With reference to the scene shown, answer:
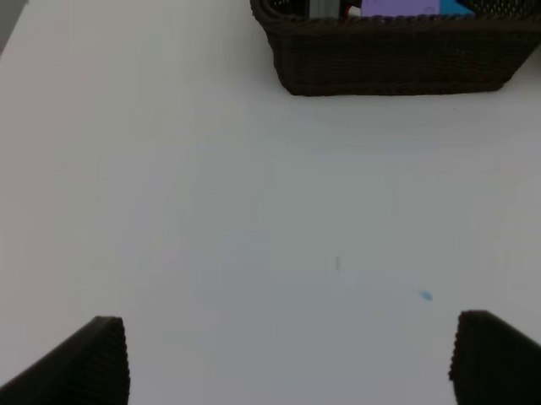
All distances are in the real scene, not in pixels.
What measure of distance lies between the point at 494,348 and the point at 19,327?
38.5 cm

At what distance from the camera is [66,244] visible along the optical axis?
1.442ft

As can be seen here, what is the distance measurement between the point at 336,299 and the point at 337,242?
2.11 inches

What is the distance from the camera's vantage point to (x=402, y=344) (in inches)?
15.65

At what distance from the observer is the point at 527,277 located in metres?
0.433

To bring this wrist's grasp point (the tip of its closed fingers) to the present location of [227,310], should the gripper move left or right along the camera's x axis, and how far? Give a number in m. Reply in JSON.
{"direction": "left", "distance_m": 0.041}

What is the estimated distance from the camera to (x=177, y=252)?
0.438 m

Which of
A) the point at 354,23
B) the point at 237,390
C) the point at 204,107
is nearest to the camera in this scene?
the point at 237,390

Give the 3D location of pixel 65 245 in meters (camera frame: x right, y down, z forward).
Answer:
(-0.178, 0.035, 0.439)

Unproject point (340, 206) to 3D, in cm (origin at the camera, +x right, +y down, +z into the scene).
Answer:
(6.0, 0.1, 46.9)

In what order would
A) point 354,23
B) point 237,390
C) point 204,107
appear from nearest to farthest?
point 237,390
point 354,23
point 204,107

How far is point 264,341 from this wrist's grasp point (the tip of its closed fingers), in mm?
282

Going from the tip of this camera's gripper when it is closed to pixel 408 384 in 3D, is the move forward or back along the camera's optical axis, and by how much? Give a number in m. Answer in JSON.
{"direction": "forward", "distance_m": 0.257}

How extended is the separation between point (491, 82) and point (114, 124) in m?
0.386

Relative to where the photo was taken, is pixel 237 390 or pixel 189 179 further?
pixel 189 179

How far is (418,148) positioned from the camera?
1.669 ft

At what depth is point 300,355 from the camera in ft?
1.281

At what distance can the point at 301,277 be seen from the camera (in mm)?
428

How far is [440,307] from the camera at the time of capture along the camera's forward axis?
1.364 ft

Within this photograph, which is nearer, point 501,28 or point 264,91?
point 501,28

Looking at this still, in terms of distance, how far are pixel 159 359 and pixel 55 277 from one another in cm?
11.4

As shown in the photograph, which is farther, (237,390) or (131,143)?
(131,143)

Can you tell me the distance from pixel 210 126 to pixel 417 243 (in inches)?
9.12

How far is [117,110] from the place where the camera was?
0.531 m

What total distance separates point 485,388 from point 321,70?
431 millimetres

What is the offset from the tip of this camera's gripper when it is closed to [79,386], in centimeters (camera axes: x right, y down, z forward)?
(-4.0, 0.4, -2.7)

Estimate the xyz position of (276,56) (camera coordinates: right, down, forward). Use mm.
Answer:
(2, -146, 503)
